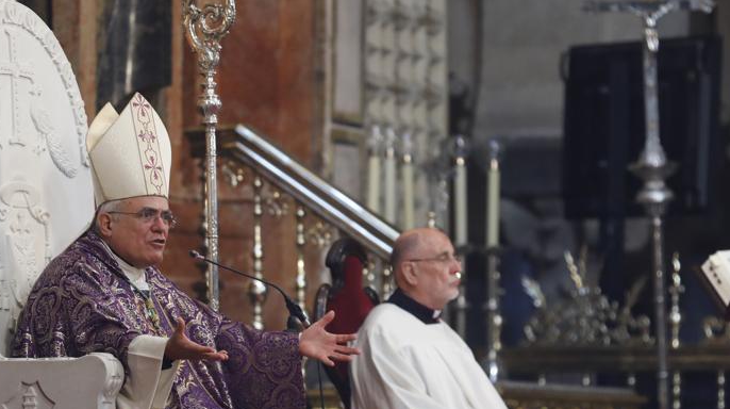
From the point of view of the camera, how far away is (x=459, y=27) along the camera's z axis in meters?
29.1

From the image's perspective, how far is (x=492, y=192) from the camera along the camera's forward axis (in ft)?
69.7

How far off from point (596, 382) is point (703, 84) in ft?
5.94

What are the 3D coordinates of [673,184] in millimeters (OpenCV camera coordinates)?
(1612, -103, 23680)

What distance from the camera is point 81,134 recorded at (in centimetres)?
1425

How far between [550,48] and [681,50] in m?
3.97

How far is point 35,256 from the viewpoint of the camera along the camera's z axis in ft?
44.8

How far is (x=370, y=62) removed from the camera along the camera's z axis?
78.9 ft

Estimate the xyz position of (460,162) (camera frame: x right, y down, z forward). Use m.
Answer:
(0.44, -0.19, 20.92)

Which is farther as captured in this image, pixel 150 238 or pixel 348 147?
pixel 348 147

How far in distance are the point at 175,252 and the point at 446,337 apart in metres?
6.37

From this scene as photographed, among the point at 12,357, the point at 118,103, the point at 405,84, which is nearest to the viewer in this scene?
the point at 12,357

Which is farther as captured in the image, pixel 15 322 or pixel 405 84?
pixel 405 84

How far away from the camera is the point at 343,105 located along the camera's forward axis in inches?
903

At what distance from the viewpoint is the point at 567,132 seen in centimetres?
2432

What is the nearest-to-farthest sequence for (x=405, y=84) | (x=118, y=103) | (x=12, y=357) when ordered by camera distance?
(x=12, y=357) < (x=118, y=103) < (x=405, y=84)

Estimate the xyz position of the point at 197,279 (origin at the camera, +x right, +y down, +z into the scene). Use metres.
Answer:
(-0.77, 0.34, 20.80)

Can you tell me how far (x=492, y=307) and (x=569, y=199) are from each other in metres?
3.54

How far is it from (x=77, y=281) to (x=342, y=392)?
78.5 inches

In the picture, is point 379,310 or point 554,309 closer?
point 379,310

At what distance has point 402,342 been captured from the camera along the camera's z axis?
14.2 m

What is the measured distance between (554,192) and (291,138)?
17.4ft

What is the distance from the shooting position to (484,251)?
20.7 metres
